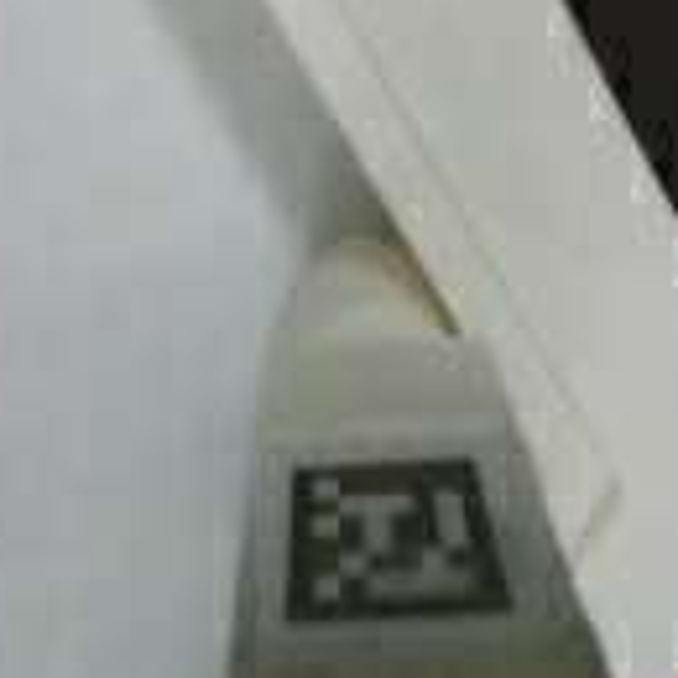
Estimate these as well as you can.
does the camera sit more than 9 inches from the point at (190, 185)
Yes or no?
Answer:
No
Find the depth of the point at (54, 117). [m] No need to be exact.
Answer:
0.14 metres.
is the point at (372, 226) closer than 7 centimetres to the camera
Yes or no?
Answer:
No
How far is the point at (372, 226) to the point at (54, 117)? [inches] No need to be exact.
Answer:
Somewhere around 2 inches.
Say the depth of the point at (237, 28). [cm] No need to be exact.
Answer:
Close to 14 centimetres.
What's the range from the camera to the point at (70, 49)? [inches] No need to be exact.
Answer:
It's roughly 5 inches from the lens.
